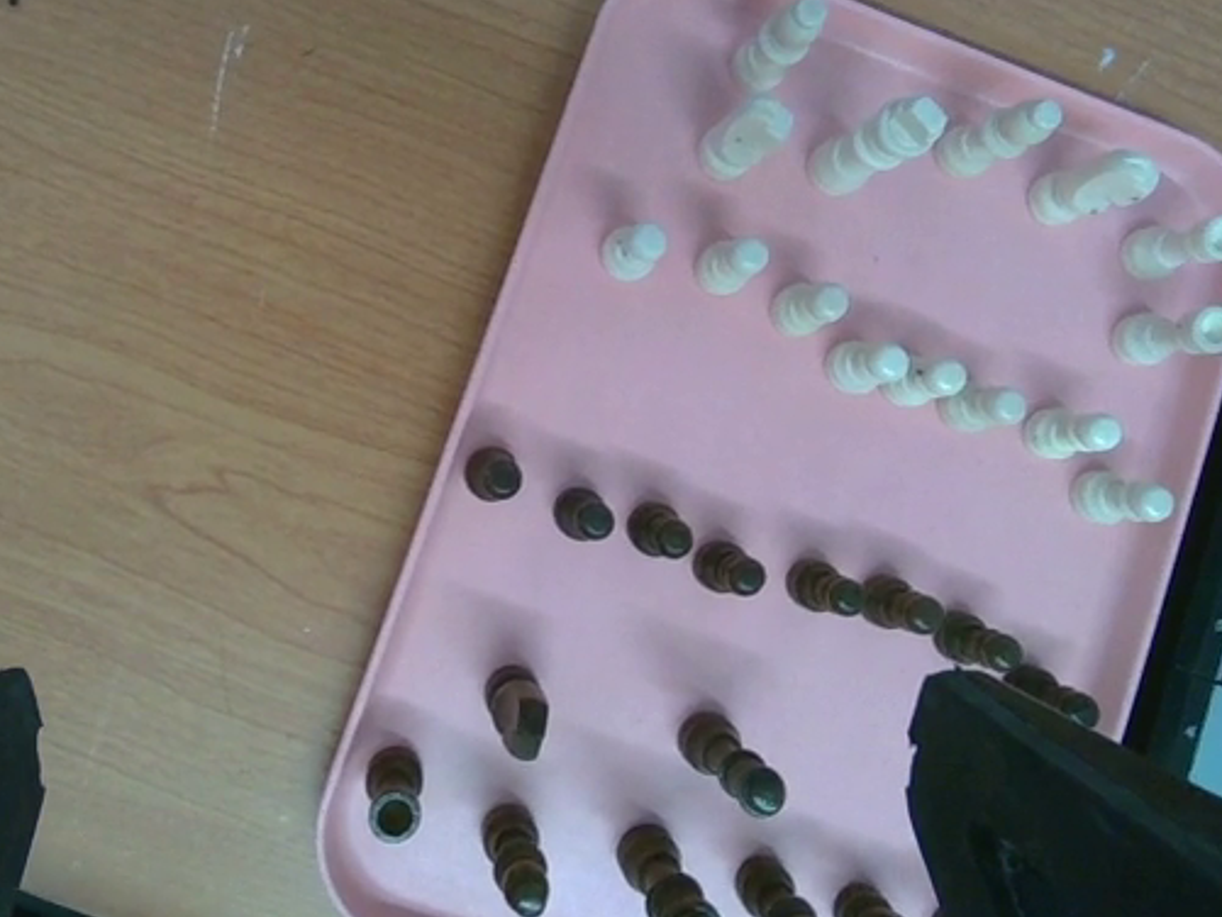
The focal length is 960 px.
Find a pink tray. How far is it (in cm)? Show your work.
Pixel: (632, 391)
Endpoints: (460, 414), (1142, 656)
Apparent size = sqrt((1142 - 460)^2 + (656 - 414)^2) = 724 px
True size: about 22.2 cm
Distance from the camera = focal length * true size / apparent size = 960 * 22.2 / 724 = 29.4 cm
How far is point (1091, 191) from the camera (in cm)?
27.7
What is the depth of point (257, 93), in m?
0.29
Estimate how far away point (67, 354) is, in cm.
27.7
